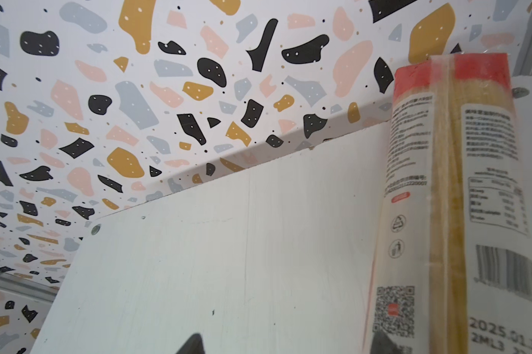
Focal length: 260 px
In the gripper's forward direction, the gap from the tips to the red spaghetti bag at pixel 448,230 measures 5.5 cm.
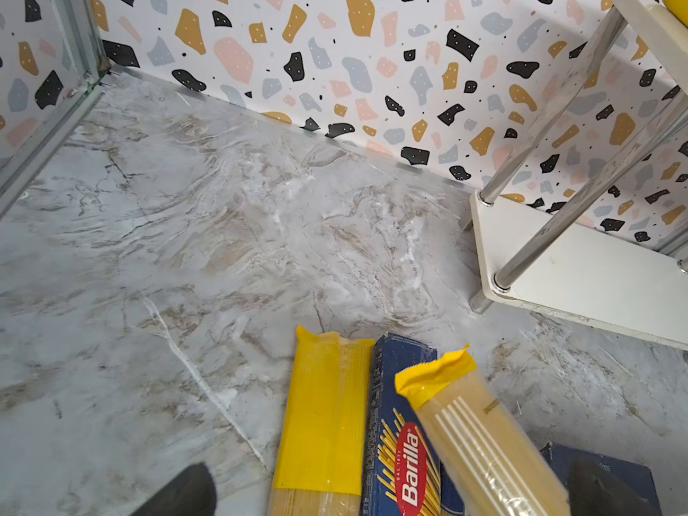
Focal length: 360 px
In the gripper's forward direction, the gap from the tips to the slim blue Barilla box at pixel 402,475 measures 16.1 cm.
